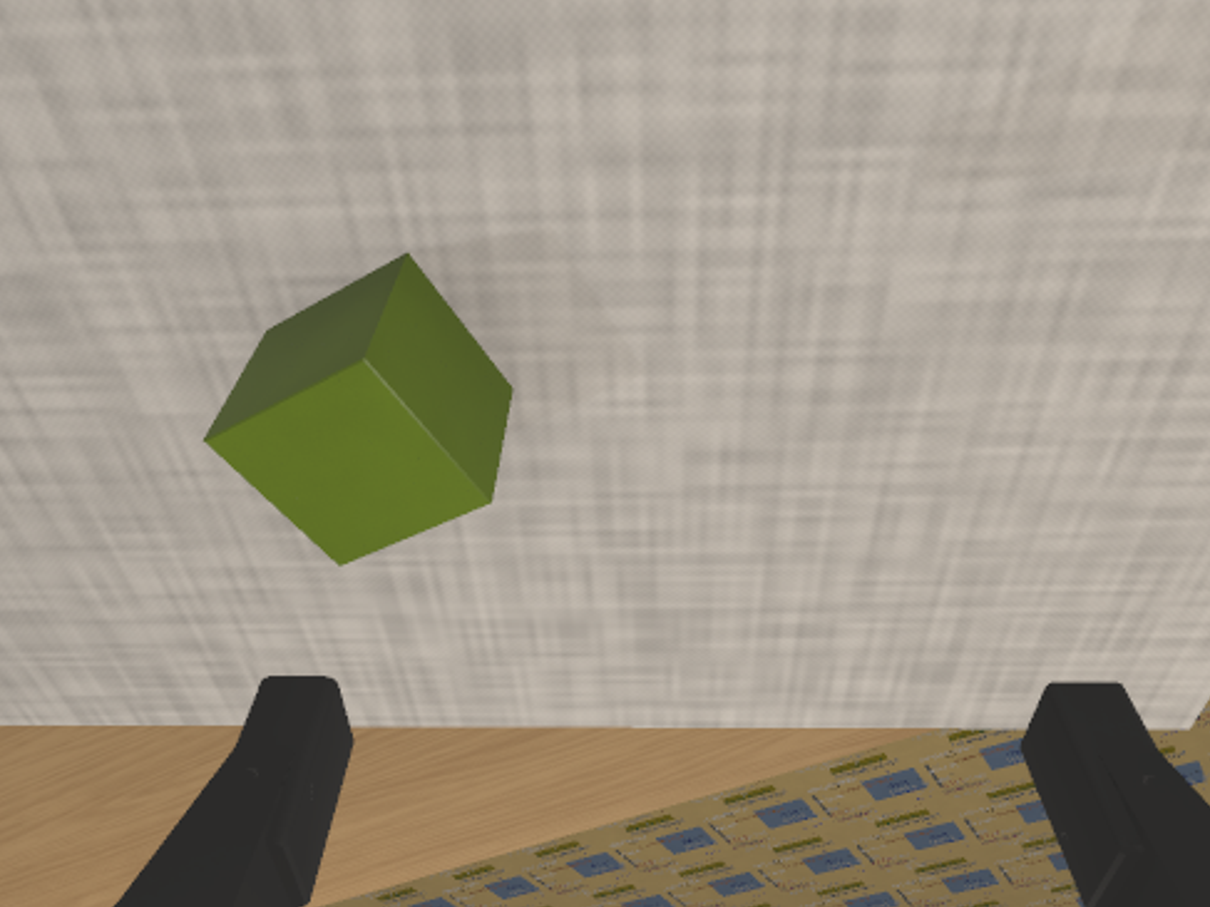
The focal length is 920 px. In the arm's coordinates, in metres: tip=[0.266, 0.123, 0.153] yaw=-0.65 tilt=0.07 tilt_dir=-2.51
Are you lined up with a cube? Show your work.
Cube: at (368, 416)
Where the gripper would land: (668, 241)
Gap right in the image ≈ -0.073 m
Gap up in the image ≈ -0.020 m
Image right, in the arm's axes = (cos(yaw), sin(yaw)) = (cos(-0.65), sin(-0.65)) = (0.796, -0.605)
Image up, in the arm's axes = (-sin(yaw), cos(yaw)) = (0.605, 0.796)
Move = gap right × image right + gap up × image up = -0.073 × (0.796, -0.605) + (-0.020) × (0.605, 0.796) = (-0.070, 0.028) m
Goal = tip + move = (0.266, 0.123) + (-0.070, 0.028) = (0.196, 0.151) m
Distance to move = √((-0.070)² + 0.028²) = 0.075 m
Lined up (within 0.02 m)? 0.075 ≥ 0.02, so no
